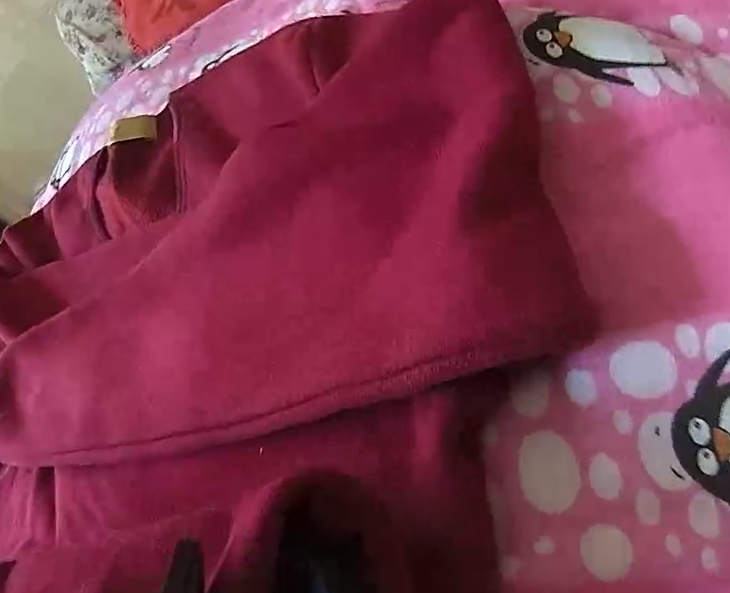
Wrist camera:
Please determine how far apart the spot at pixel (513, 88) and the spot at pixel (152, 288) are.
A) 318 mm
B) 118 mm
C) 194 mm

C

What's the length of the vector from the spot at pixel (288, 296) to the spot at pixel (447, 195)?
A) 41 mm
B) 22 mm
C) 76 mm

C

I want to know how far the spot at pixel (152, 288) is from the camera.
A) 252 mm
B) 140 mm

A

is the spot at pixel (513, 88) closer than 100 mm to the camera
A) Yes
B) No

B

